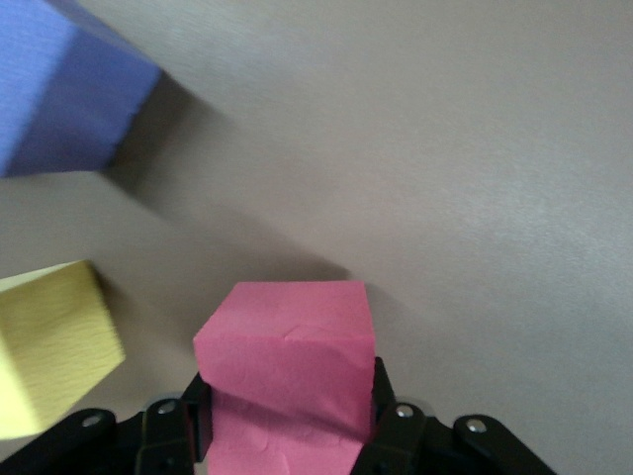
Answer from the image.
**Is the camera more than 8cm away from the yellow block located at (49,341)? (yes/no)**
Yes

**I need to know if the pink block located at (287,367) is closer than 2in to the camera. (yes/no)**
No

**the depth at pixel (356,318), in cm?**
13.5cm

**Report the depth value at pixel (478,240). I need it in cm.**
18.2cm

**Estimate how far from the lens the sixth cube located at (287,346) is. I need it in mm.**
122mm

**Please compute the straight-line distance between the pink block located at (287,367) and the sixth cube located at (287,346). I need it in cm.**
0.7cm

